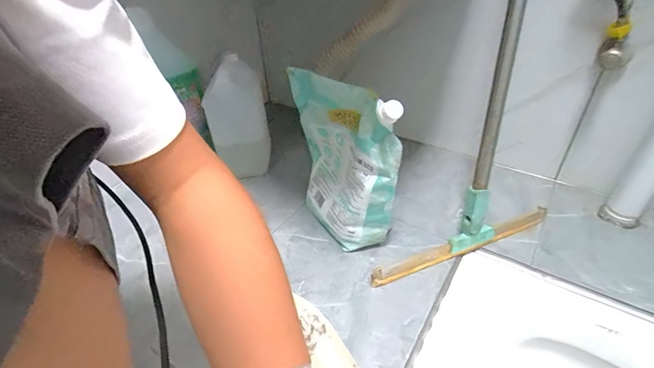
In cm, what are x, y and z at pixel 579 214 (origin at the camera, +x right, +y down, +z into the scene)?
(47.7, 5.7, 65.9)

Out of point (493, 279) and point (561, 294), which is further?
point (493, 279)

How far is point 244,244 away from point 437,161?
2.268 feet

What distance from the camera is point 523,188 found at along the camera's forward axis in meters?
0.712

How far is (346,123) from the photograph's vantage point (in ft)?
1.718

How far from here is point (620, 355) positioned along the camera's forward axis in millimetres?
481

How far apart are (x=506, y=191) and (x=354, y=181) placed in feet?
1.177

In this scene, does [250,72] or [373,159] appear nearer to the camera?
[373,159]

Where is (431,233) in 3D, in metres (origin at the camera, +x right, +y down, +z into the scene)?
(0.188, 0.088, 0.625)

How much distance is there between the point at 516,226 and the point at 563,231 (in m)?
0.111

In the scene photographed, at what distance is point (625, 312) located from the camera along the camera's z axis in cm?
49.1

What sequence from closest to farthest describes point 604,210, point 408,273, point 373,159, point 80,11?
point 80,11 → point 373,159 → point 408,273 → point 604,210

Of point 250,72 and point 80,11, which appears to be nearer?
point 80,11

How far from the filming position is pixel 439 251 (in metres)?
0.563

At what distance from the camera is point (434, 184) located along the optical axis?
747 mm

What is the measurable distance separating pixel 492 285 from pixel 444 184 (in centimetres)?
23.2

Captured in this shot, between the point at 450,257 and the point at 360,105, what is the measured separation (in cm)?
28.5

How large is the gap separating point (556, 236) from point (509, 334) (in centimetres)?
19.7

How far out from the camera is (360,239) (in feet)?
1.890

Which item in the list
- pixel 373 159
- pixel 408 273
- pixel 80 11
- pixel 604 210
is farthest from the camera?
pixel 604 210

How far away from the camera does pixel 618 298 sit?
1.649 feet

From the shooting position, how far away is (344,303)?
1.698 feet

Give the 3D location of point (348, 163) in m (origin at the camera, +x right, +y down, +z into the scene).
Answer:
(0.034, -0.033, 0.552)
